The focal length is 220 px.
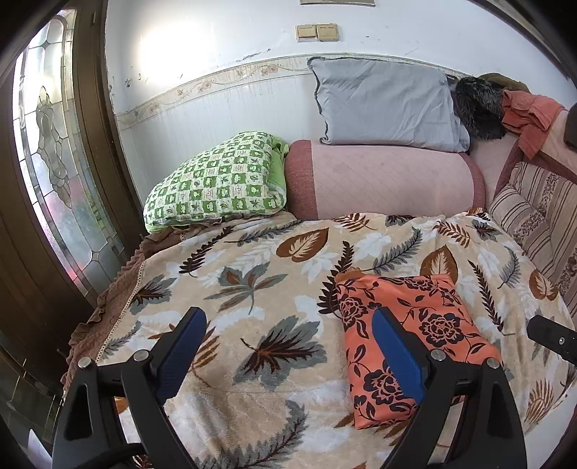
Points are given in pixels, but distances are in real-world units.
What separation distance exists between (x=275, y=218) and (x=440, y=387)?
0.655 metres

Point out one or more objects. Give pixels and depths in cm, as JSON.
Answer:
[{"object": "leaf-print blanket", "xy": [252, 281], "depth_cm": 48.9}]

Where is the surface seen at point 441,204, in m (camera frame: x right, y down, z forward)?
(0.543, -0.156, 0.635)

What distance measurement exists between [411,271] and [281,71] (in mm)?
872

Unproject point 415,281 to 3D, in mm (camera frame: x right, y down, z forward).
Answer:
(249, 66, 376)

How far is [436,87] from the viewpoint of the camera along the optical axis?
1.787 feet

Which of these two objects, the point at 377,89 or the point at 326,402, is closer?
the point at 326,402

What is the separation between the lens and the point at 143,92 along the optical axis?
2.405 feet

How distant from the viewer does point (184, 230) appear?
62.1 centimetres

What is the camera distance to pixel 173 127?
2.811 ft

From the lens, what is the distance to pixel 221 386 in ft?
0.922

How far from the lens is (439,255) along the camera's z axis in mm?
474

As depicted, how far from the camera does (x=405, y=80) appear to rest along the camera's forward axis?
22.38 inches

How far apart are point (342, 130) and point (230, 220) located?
503mm

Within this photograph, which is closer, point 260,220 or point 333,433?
point 333,433

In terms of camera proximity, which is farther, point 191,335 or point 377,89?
point 377,89

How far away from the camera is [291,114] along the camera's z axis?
0.805 metres

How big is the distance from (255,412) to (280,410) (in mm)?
37
